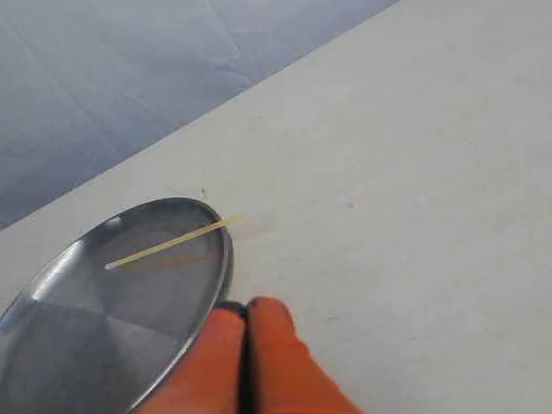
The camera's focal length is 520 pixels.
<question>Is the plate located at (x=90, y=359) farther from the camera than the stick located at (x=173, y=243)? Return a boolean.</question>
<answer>False</answer>
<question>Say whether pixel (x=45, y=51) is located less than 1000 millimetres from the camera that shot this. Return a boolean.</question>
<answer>True</answer>
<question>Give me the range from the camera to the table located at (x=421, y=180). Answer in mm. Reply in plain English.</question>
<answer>The depth of the table located at (x=421, y=180) is 396 millimetres.</answer>
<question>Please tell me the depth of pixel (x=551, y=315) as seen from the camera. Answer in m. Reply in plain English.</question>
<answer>The estimated depth of pixel (x=551, y=315) from the camera is 0.278 metres.</answer>
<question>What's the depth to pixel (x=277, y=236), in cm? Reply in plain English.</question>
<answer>From the lens, pixel (x=277, y=236) is about 42.8 centimetres away.</answer>
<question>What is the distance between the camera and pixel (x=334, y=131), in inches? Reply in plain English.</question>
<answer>The distance from the camera to pixel (x=334, y=131) is 19.8 inches.</answer>
